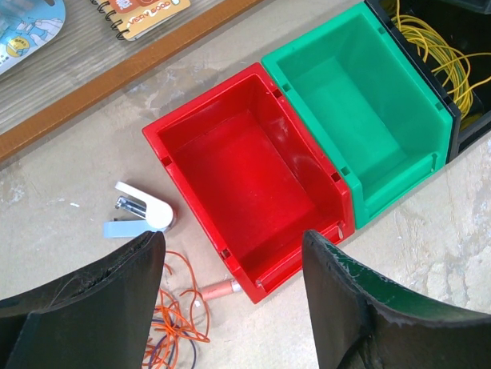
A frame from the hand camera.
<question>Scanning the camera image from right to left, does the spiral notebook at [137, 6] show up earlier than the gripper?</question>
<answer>No.</answer>
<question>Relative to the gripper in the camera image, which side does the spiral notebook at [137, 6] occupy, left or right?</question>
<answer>Left.</answer>
